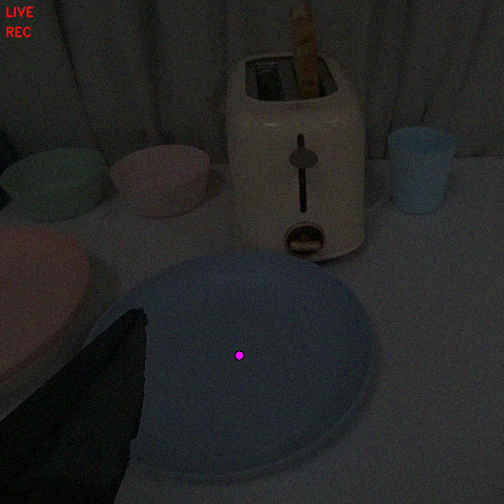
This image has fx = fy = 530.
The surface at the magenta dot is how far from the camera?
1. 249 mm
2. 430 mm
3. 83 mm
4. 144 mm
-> 2
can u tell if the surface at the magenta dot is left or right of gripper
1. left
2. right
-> 1
